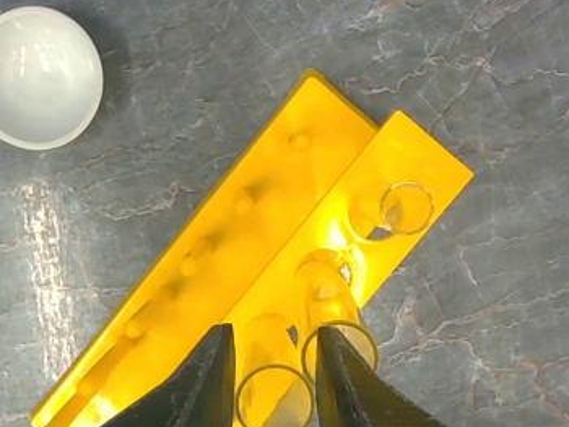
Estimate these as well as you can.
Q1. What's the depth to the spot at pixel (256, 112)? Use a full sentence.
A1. In camera coordinates, the spot at pixel (256, 112) has a depth of 13 inches.

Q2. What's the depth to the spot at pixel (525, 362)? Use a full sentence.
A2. In camera coordinates, the spot at pixel (525, 362) has a depth of 13 inches.

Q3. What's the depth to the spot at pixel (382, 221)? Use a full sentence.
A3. In camera coordinates, the spot at pixel (382, 221) has a depth of 9 inches.

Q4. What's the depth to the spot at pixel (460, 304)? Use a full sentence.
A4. In camera coordinates, the spot at pixel (460, 304) has a depth of 13 inches.

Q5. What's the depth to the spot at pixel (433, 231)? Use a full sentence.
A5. In camera coordinates, the spot at pixel (433, 231) has a depth of 13 inches.

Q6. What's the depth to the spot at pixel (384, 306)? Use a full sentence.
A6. In camera coordinates, the spot at pixel (384, 306) has a depth of 13 inches.

